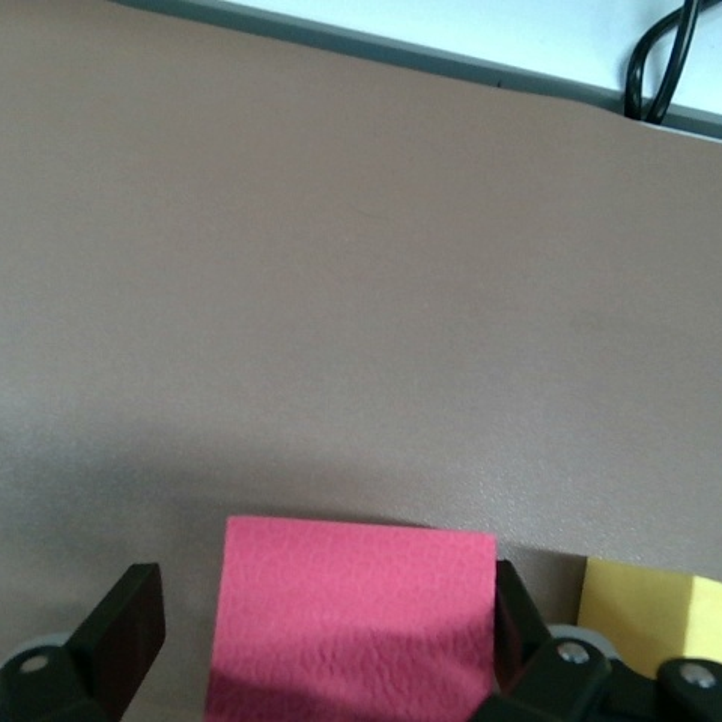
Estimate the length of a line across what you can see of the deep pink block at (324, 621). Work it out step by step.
Real size ≈ 5.9 cm
Endpoints: (216, 619), (491, 625)
Size in the image = √((491 - 216)² + (625 - 619)²) = 275 px
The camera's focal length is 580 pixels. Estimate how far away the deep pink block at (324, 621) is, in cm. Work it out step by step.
Distance = focal length · real size / size in the image = 580 · 5.9 / 275 = 12.4 cm
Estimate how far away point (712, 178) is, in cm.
22.3
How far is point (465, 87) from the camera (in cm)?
22.9
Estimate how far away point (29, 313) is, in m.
0.200
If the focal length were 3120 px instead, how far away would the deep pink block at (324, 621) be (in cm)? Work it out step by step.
Distance = focal length · real size / size in the image = 3120 · 5.9 / 275 = 66.9 cm
